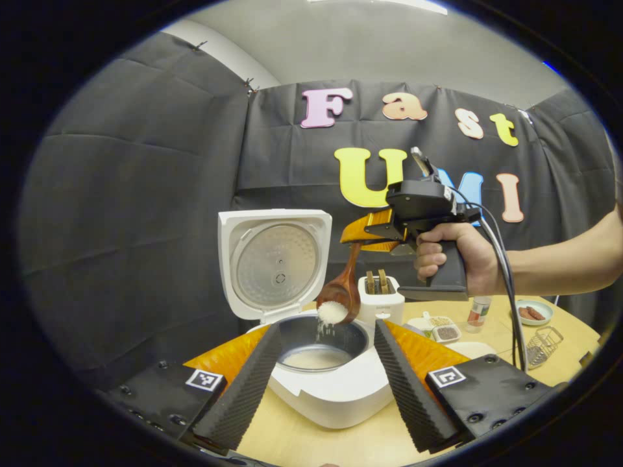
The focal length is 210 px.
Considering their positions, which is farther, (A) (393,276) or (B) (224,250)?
(A) (393,276)

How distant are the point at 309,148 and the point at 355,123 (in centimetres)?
28.9

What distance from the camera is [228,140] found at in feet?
3.03

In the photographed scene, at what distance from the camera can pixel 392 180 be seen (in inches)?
35.37

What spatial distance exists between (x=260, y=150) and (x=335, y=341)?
1034 mm

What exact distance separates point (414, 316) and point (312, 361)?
0.45 metres

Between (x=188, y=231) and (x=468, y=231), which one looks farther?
(x=188, y=231)

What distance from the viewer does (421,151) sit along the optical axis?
851mm

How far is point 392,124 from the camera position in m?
0.87

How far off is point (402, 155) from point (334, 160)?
0.34 m

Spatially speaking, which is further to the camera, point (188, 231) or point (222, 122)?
point (222, 122)

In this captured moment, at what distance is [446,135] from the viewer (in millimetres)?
808

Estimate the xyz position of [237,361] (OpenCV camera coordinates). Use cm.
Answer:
(-4.1, 7.8, 8.7)

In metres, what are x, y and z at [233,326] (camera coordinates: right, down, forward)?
(-0.422, 0.560, 0.949)

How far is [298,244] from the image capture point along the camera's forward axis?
43.4 cm

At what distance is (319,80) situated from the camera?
3.042 ft

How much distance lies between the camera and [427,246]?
8.27 inches

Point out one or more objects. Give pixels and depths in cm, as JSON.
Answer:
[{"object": "rice cooker", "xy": [322, 363], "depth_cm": 42.0}]
